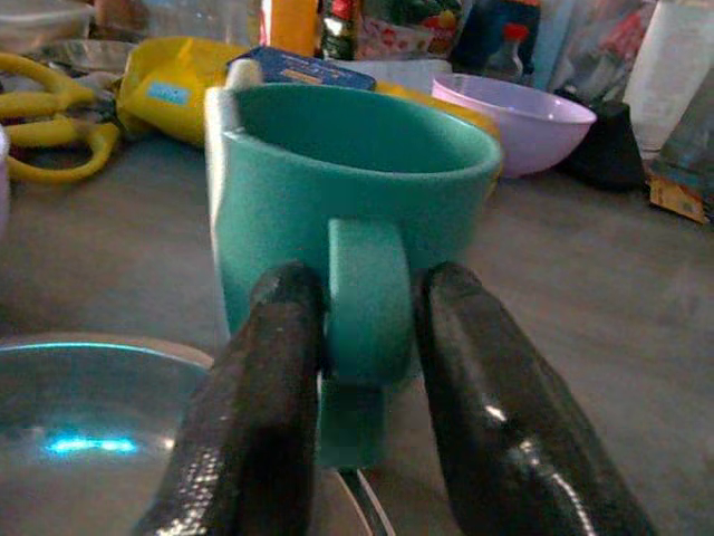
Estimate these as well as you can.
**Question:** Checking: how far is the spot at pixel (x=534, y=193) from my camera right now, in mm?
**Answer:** about 373 millimeters

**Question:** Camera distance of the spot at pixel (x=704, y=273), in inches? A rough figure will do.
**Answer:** about 12 inches

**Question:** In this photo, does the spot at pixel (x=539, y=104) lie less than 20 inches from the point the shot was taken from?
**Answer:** yes

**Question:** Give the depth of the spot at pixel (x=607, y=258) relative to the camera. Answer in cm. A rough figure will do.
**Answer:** about 30 centimeters

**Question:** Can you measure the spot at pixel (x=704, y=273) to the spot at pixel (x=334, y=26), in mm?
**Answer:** about 378 millimeters

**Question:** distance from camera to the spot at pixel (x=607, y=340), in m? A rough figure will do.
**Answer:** about 0.22 meters

